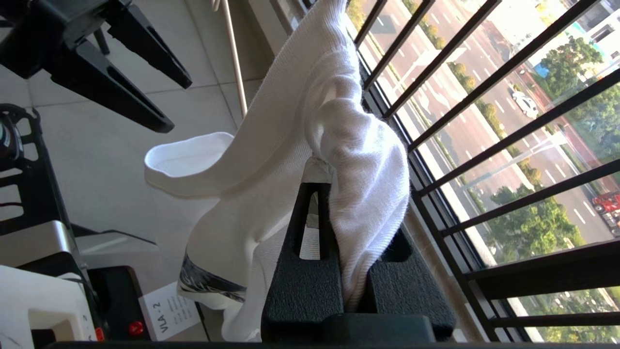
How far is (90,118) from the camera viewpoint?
1.088 metres

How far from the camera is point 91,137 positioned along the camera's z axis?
1057 mm

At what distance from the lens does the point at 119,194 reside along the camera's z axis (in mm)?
995

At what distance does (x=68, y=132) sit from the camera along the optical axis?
40.80 inches

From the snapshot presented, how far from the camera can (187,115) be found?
1225 mm

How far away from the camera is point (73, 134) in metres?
1.039

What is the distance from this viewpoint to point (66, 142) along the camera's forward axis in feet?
3.341

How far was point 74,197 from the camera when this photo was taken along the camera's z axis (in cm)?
94.4

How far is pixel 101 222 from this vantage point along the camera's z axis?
0.937 m
